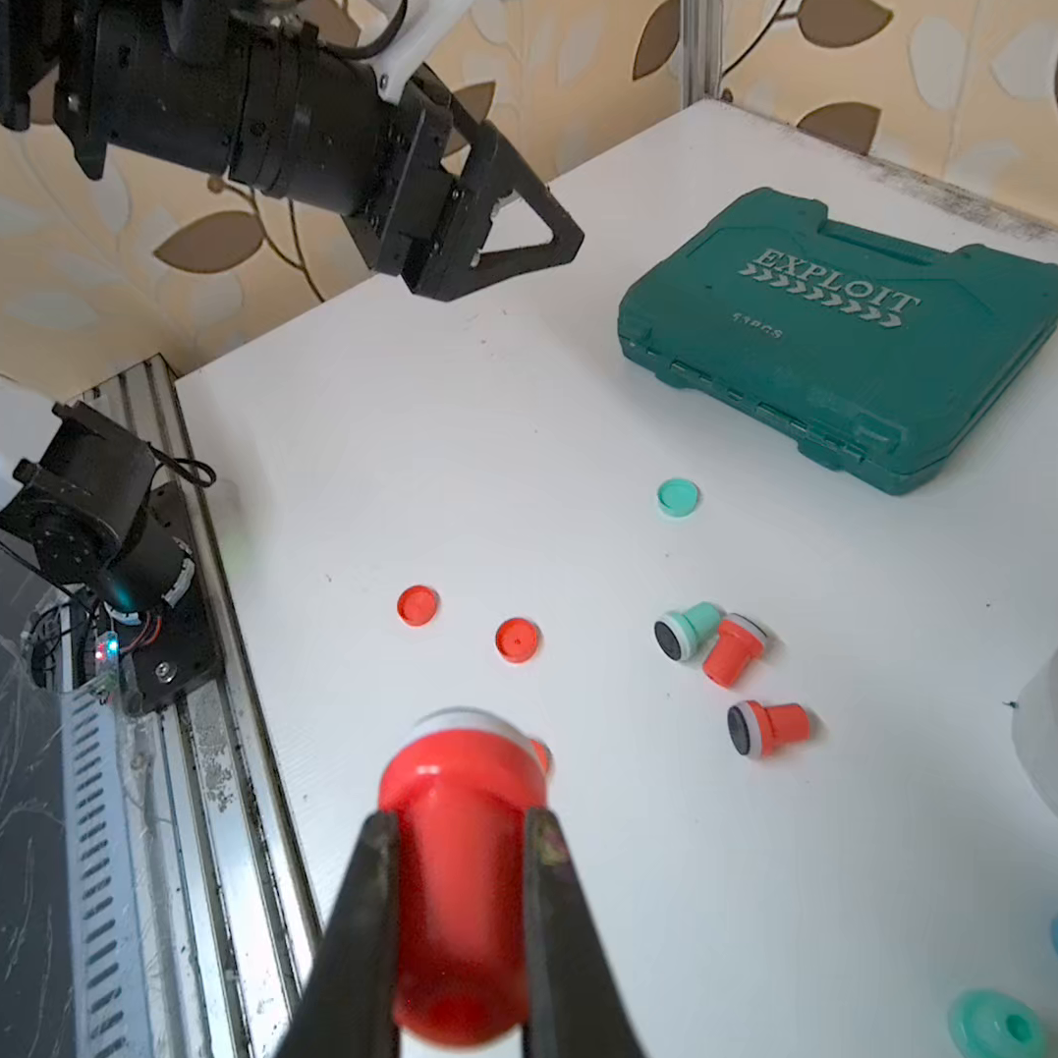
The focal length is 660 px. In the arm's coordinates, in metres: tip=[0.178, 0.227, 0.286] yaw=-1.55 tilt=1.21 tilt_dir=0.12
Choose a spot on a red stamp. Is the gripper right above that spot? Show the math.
Red stamp: pixel (461, 773)
Where the gripper would land: (608, 1039)
Error right in the picture ≈ 0.001 m
Error up in the picture ≈ 0.010 m
Picture right, in the arm's axes = (cos(yaw), sin(yaw)) = (cos(-1.55), sin(-1.55)) = (0.021, -1.000)
Picture up, in the arm's axes = (-sin(yaw), cos(yaw)) = (1.000, 0.021)
Move = error right * picture right + error up * picture up = 0.001 * (0.021, -1.000) + 0.010 * (1.000, 0.021) = (0.010, -0.001) m
New position = tip + move = (0.178, 0.227) + (0.010, -0.001) = (0.188, 0.226) m
Length of the move = sqrt(0.010^2 + (-0.001)^2) = 0.010 m
Lined up (within 0.02 m)? 0.010 < 0.02, so yes
